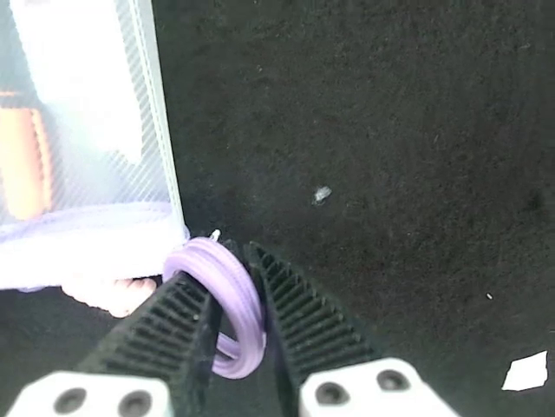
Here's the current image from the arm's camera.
What's the camera depth reading for the spot at (87, 19)? Answer in a sentence.

That's 5.7 in.

What's the camera depth reading for the white scrap at (526, 373)? Answer in a sentence.

That's 8.5 in.

What's the camera depth reading for the spot at (42, 229)? Answer in a sentence.

That's 6.4 in.

